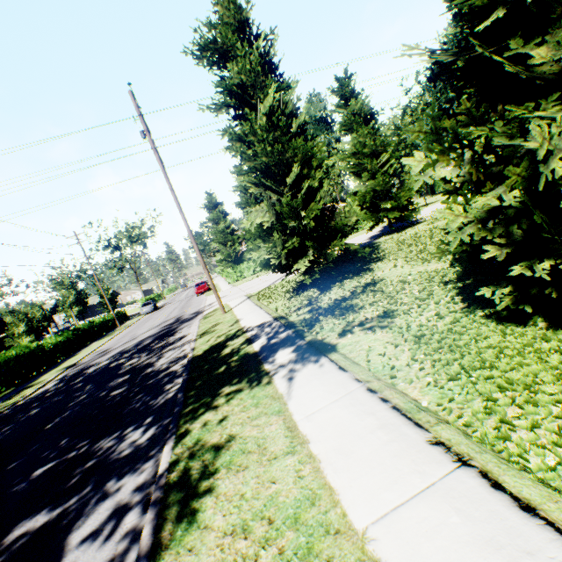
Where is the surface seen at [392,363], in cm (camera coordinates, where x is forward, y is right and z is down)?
(473, 187, 140)

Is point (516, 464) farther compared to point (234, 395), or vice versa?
point (234, 395)

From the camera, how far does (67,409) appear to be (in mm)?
9328

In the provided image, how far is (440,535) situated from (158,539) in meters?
2.79

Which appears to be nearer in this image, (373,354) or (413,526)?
(413,526)

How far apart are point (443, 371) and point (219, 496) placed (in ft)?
11.0

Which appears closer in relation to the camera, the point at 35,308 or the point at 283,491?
the point at 283,491

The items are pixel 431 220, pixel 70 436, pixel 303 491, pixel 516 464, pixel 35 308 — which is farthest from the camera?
pixel 35 308

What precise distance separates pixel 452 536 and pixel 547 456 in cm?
115

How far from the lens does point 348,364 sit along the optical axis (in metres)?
5.03

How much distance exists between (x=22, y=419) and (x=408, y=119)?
67.5 metres

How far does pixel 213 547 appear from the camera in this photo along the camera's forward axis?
2.69m

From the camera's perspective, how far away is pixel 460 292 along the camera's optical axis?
21.0ft

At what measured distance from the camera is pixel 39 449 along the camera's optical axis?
22.8 ft

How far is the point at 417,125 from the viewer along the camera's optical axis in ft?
11.5

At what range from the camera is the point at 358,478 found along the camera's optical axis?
9.25 ft

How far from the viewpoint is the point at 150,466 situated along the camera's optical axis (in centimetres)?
453

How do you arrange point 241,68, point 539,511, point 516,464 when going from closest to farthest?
point 539,511, point 516,464, point 241,68

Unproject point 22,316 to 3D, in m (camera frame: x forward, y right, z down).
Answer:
(27.95, -25.73, 3.54)

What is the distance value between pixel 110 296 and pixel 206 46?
4389cm

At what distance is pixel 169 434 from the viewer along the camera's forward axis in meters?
5.06

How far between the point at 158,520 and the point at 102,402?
6.83 metres

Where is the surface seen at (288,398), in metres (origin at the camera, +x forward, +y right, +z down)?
(4.73, 0.13, 1.97)
